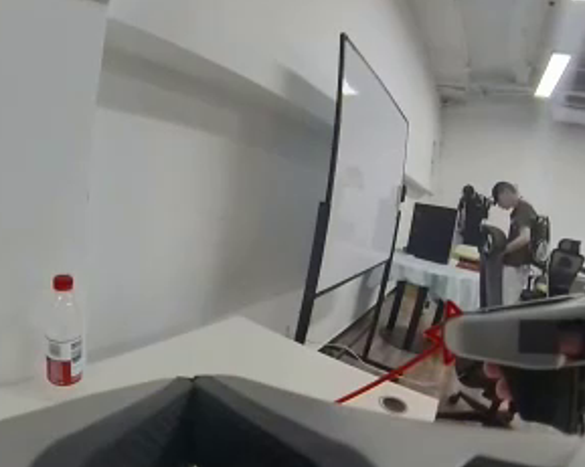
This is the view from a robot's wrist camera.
dist the spot at 229,257 to the spot at 328,261? [meters]
0.318 meters
Checking: how far is the spot at 328,261 from my camera right now? [meters]
1.010 meters
Based on this photo, what's the distance between the spot at 452,191 and the spot at 389,221? [meters]
2.934 meters
what is distance of the spot at 452,191 to the camera
[meters]
4.080 meters
